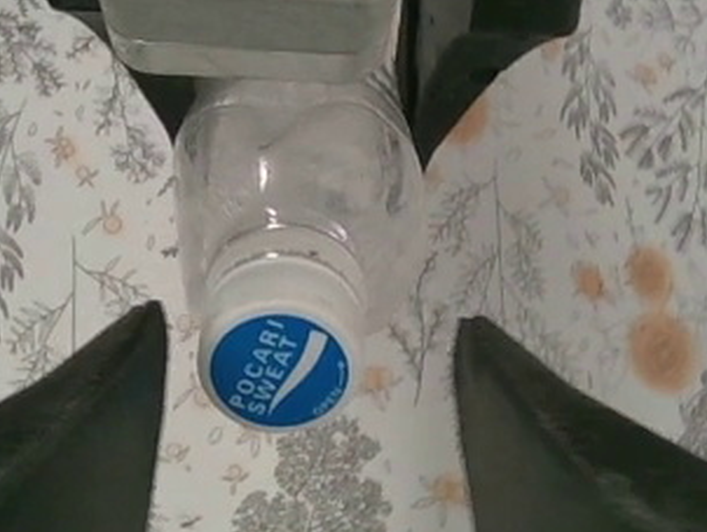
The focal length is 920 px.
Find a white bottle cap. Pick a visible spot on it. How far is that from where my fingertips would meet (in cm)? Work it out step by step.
Where the fingertips would meet: at (309, 335), depth ≈ 14.9 cm
White bottle cap: at (282, 326), depth ≈ 16.0 cm
Forward = object depth - fingertip depth = 16.0 - 14.9 = 1.1 cm
Right of the fingertips ≈ -0.5 cm
Down from the fingertips ≈ 0.0 cm
Distance = √(forward² + right² + down²) = √(1.1² + (-0.5)² + 0.0²) = 1.2 cm
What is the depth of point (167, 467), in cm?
40.1
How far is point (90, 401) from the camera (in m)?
0.103
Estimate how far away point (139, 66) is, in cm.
14.0
